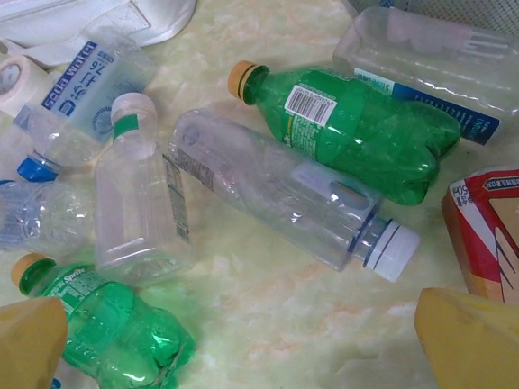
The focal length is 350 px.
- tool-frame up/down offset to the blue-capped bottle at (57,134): 0.026 m down
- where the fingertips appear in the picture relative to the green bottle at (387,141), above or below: Below
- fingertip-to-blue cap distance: 0.294 m
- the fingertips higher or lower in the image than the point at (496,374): Higher
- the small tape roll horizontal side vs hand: Left
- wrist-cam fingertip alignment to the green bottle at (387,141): 0.087 m to the right, 0.005 m up
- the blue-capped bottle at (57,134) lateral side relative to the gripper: Left
